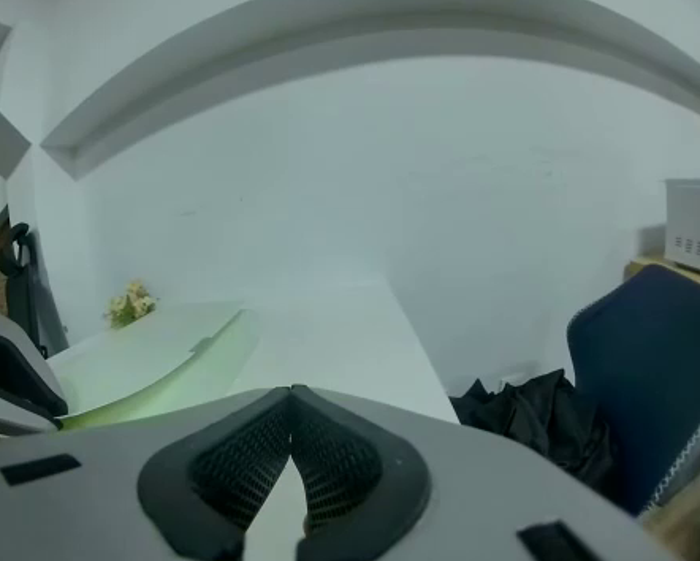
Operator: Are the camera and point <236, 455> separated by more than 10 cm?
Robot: nope
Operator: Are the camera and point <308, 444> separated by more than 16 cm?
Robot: nope
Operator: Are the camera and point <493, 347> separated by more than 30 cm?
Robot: yep
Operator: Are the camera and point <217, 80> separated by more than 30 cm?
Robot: yep
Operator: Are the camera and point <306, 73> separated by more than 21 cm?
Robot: yep
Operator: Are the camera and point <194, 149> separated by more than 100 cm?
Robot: nope
